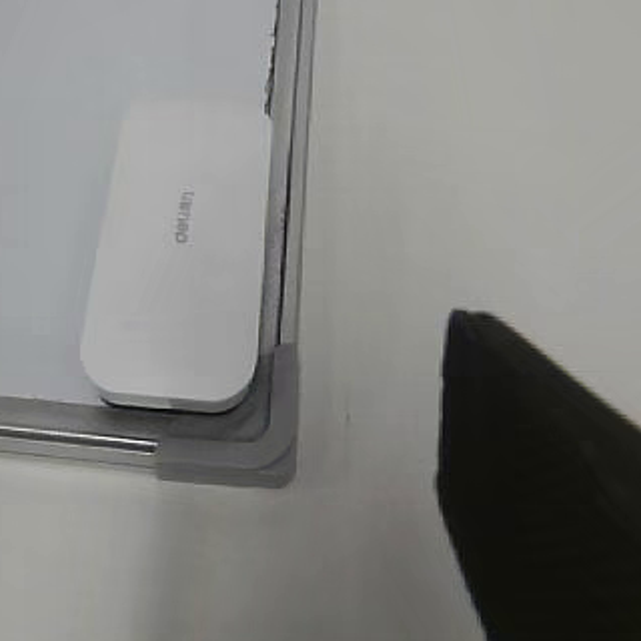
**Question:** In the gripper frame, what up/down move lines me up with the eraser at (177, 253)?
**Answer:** down 97mm

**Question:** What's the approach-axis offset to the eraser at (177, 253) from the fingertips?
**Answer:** about 211mm

